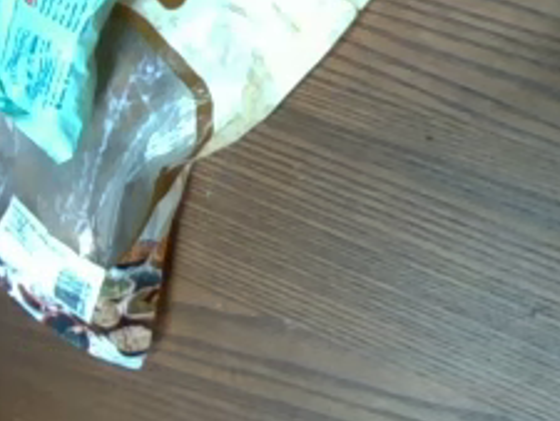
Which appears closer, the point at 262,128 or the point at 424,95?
the point at 424,95

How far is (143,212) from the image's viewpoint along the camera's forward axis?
0.310 meters

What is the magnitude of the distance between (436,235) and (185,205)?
0.351 ft

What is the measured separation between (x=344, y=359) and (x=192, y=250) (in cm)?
7.7

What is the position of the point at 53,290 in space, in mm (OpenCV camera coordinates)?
(-89, 32, 338)

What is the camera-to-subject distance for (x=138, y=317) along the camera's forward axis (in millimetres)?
344

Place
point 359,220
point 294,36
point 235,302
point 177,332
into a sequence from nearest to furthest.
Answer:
point 294,36, point 359,220, point 235,302, point 177,332

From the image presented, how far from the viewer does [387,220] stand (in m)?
0.286

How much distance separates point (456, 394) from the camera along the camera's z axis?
0.976ft

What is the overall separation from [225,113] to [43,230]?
9.2 cm

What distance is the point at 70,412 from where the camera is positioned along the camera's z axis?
1.390 ft

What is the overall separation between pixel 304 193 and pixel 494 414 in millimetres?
109

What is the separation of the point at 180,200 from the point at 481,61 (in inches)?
5.37

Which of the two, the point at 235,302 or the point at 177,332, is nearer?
the point at 235,302

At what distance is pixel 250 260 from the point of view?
325 millimetres

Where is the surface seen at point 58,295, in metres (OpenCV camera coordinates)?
(-0.087, 0.034, 0.339)

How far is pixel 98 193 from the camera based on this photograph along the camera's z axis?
304mm

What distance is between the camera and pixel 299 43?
0.261 meters

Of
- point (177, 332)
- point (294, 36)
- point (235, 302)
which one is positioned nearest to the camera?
point (294, 36)

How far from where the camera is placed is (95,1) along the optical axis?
255 mm

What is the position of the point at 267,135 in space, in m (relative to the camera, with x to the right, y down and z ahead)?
(-0.003, -0.027, 0.299)

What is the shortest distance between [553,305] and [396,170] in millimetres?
71
